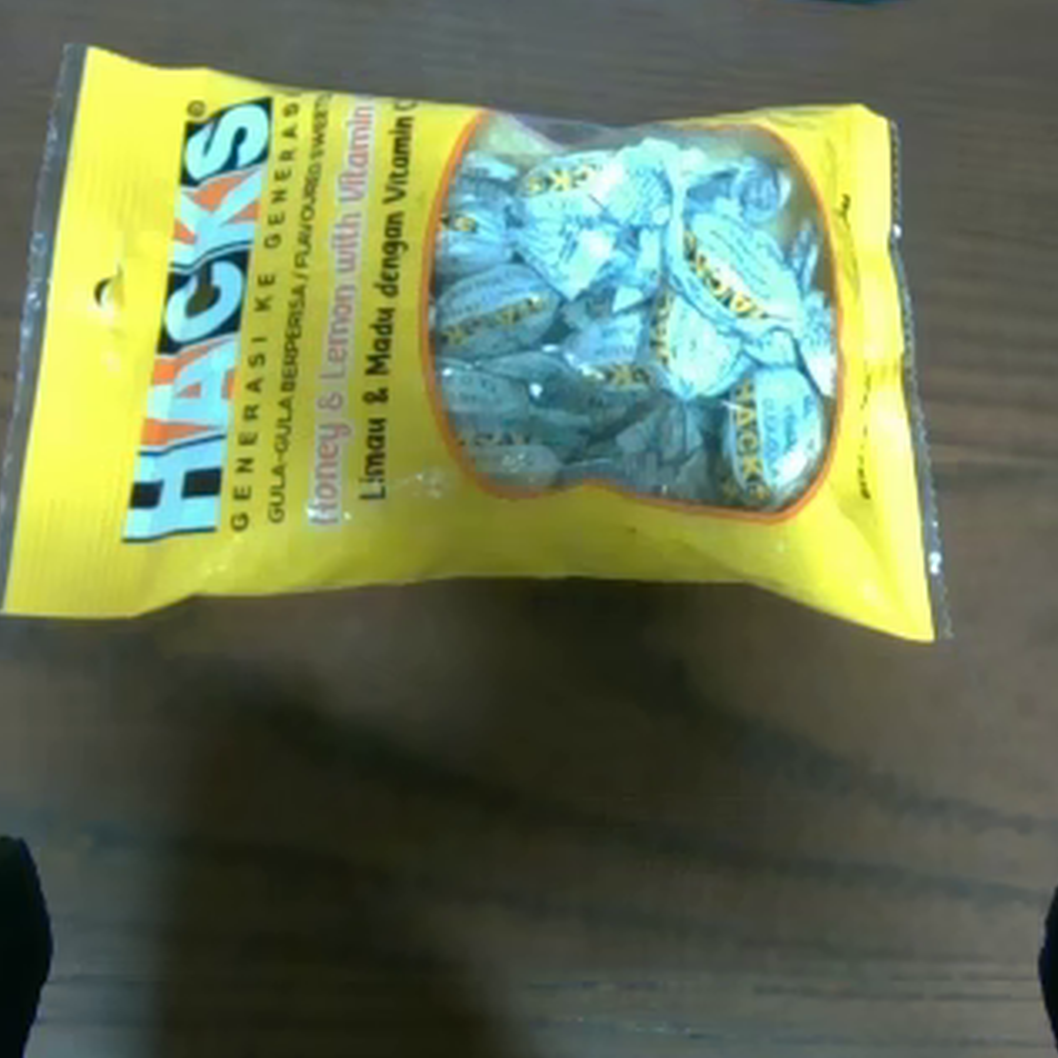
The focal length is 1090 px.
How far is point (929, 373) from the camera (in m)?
0.233
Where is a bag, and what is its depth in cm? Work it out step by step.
Location: (443, 343)
Opposite edges: (25, 332), (908, 355)
Size in pixels = sqrt((908 - 25)^2 + (355 - 332)^2) = 883 px
Real size: about 16.5 cm
Distance = focal length * real size / size in pixels = 1090 * 16.5 / 883 = 20.4 cm
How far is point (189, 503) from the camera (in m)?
0.186
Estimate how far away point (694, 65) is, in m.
0.256
